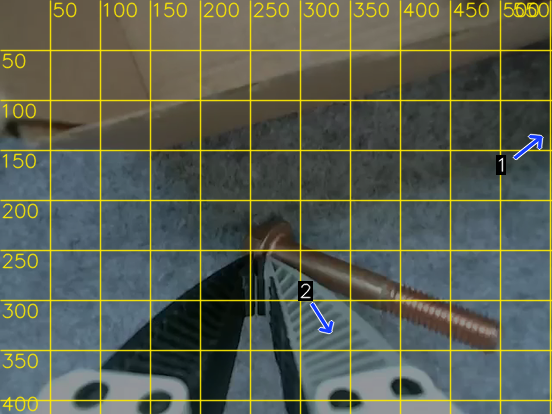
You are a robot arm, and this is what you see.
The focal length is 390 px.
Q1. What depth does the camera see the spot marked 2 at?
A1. 9.2 centimetres.

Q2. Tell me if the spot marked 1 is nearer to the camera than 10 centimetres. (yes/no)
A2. No.

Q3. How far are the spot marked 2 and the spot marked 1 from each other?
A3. 8.8 centimetres.

